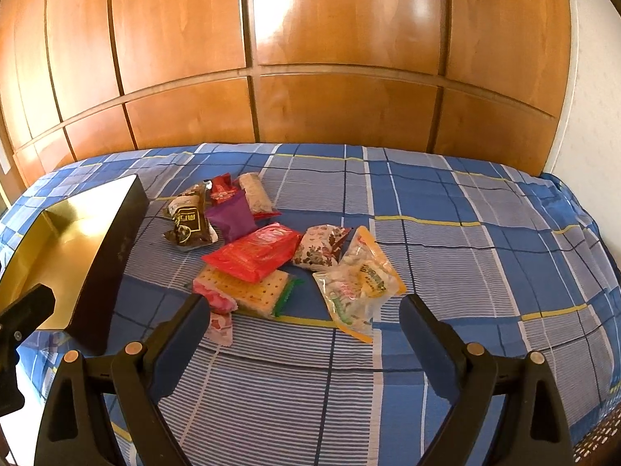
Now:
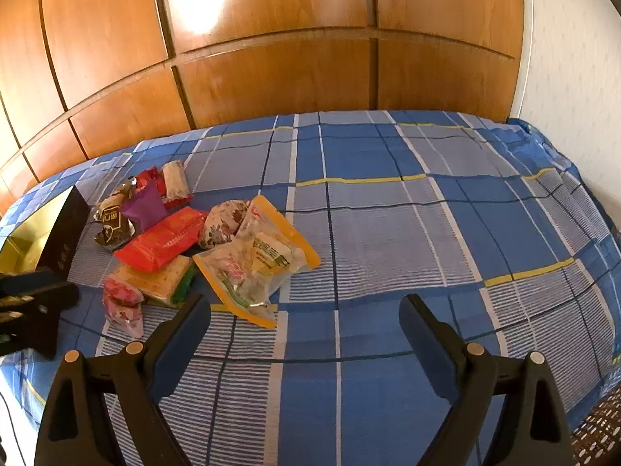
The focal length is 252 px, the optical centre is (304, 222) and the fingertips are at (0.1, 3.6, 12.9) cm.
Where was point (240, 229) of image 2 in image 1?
[345, 254]
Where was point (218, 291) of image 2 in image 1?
[330, 309]
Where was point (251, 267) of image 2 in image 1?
[360, 290]
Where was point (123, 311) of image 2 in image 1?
[215, 319]
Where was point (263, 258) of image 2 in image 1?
[371, 283]
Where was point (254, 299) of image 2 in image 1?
[356, 317]
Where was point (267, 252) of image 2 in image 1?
[373, 277]
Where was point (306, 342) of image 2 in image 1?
[399, 355]
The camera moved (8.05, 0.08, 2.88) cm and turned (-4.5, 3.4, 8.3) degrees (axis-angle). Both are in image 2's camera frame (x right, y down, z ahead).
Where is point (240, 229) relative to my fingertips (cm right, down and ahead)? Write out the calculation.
Same point in image 1: (345, 254)
Lens distortion: small
Corrected for the turn = (345, 254) rotated by (4.5, -3.4, -8.3) degrees = (332, 229)
Shift in x = 332 - 240 = 92 px
Pixels from centre = 332 - 304 = 28 px
Depth = (focal length × move right - pixels from centre × move ahead) / shift = (252 × 8.05 - 28 × 2.88) / 92 = (2028.6 - 80.64) / 92 = 1947.96 / 92 = 21.2 cm
Right of the camera = (x - centre x) × depth / focal length = (240 - 304) × 21.2 / 252 = -5.4 cm
Down from the camera = (y - centre y) × depth / focal length = (229 - 222) × 21.2 / 252 = 0.6 cm
Offset = (right, down, depth) - fingertips = (-5.4, 0.6, 21.2) - (0.1, 3.6, 12.9) = (-5.5, -3.0, 8.3) cm
Between the fingers? no
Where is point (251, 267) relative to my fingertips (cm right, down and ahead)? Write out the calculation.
Same point in image 1: (360, 290)
Lens distortion: small
Corrected for the turn = (360, 290) rotated by (4.5, -3.4, -8.3) degrees = (351, 261)
Shift in x = 351 - 251 = 100 px
Pixels from centre = 351 - 304 = 47 px
Depth = (focal length × move right - pixels from centre × move ahead) / shift = (252 × 8.05 - 47 × 2.88) / 100 = (2028.6 - 135.36) / 100 = 1893.24 / 100 = 18.9 cm
Right of the camera = (x - centre x) × depth / focal length = (251 - 304) × 18.9 / 252 = -4.0 cm
Down from the camera = (y - centre y) × depth / focal length = (267 - 222) × 18.9 / 252 = 3.4 cm
Offset = (right, down, depth) - fingertips = (-4.0, 3.4, 18.9) - (0.1, 3.6, 12.9) = (-4.1, -0.2, 6.0) cm
Between the fingers? no
